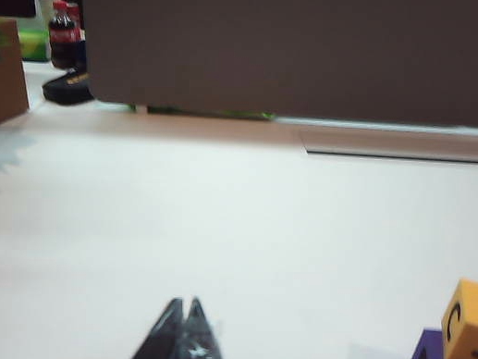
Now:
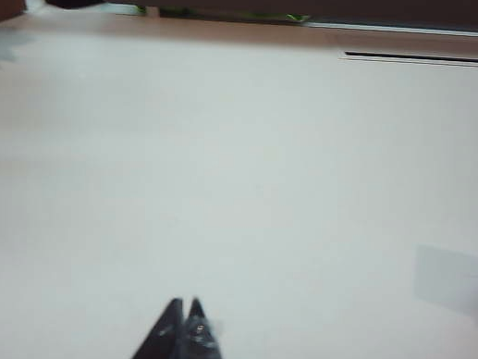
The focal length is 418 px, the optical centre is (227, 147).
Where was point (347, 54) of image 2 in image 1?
[308, 152]
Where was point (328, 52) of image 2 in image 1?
[293, 149]
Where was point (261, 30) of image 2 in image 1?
[235, 127]
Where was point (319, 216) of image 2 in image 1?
[272, 317]
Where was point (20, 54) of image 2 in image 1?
[24, 157]
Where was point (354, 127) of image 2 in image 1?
[307, 228]
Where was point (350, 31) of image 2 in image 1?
[312, 127]
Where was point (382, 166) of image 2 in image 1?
[327, 267]
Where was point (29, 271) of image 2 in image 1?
out of view
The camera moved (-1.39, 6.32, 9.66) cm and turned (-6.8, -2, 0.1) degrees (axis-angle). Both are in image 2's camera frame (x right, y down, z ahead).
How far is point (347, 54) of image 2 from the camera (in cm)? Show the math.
Match in image 1: (308, 152)
Lens distortion: small
Without the rotation = (308, 152) rotated by (6.8, 2, -0.1) degrees = (324, 102)
Parallax in y = 102 - 54 = 48 px
Pixels from centre = 102 - 147 = -45 px
Depth = (focal length * move down - pixels from centre * move ahead) / parallax = (418 * 6.32 - (-45) * 9.66) / 48 = (2641.76 - (-434.7)) / 48 = 3076.46 / 48 = 64.1 cm
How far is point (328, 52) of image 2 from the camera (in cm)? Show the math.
Match in image 1: (293, 149)
Lens distortion: small
Without the rotation = (293, 149) rotated by (6.8, 2, -0.1) degrees = (309, 99)
Parallax in y = 99 - 52 = 47 px
Pixels from centre = 99 - 147 = -48 px
Depth = (focal length * move down - pixels from centre * move ahead) / parallax = (418 * 6.32 - (-48) * 9.66) / 47 = (2641.76 - (-463.68)) / 47 = 3105.44 / 47 = 66.1 cm
